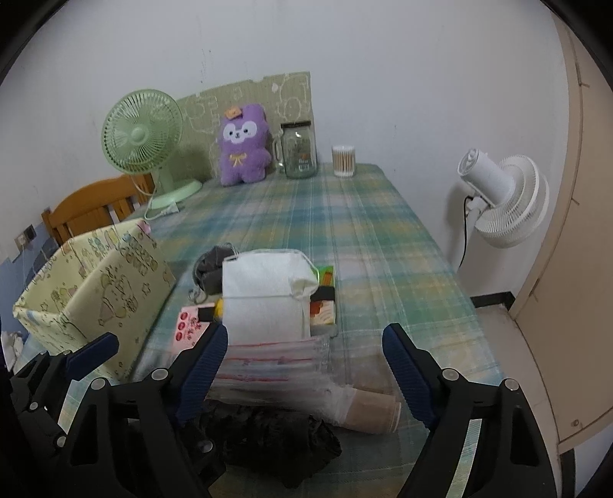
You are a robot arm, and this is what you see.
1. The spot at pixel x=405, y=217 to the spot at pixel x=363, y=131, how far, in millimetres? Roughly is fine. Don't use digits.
Three hundred sixty-three millimetres
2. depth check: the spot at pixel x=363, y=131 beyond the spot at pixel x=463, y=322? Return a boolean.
True
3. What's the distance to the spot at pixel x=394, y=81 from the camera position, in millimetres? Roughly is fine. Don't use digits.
Four hundred sixty-six millimetres
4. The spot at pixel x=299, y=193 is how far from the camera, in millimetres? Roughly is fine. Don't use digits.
Four hundred seventy-one millimetres
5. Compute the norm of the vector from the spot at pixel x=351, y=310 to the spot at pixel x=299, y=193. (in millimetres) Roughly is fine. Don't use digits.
Three hundred nineteen millimetres
